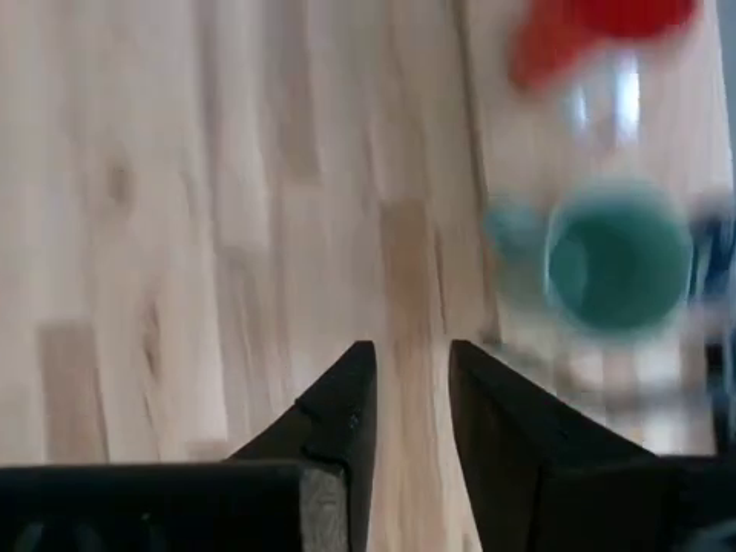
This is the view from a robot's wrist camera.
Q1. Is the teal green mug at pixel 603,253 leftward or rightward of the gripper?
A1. Right, I think.

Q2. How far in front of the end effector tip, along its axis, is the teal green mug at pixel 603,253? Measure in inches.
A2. 8.0 inches forward.

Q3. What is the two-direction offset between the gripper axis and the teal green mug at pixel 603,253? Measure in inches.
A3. You'd move 5.4 inches right and 1.6 inches down.

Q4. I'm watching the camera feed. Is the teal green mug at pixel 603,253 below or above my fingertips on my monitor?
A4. In the image, the teal green mug at pixel 603,253 is above the fingertips.

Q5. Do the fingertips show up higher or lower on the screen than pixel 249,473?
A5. The fingertips are higher in the 2D image.

